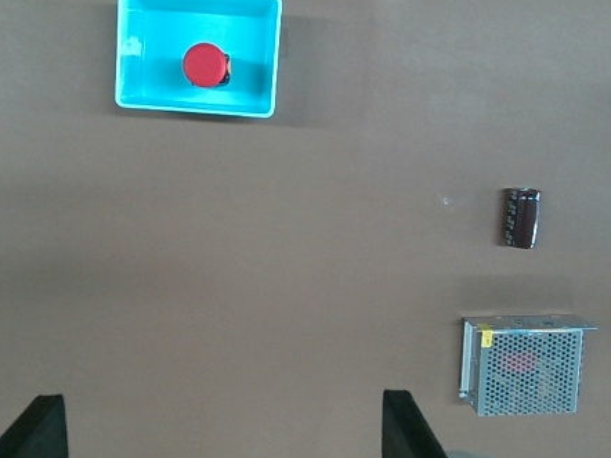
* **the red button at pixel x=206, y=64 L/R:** left
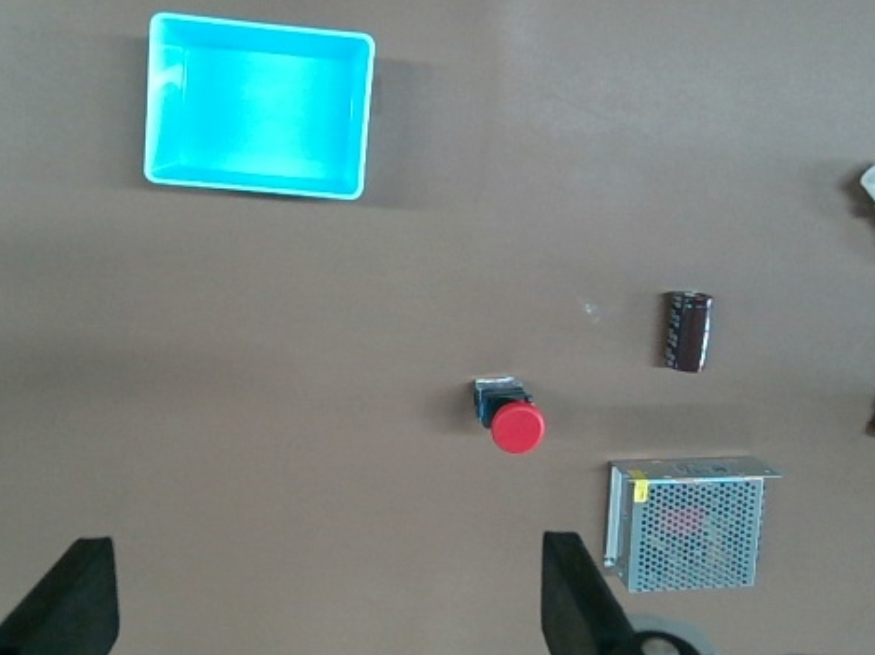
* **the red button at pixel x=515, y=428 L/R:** right
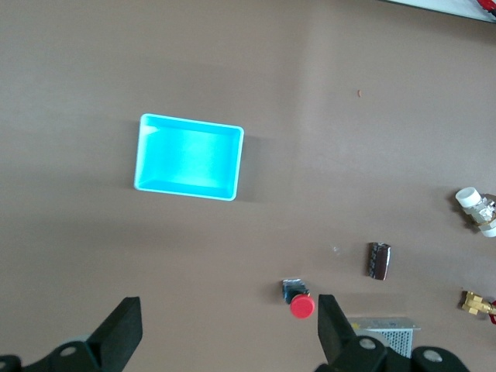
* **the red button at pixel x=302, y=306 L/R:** right
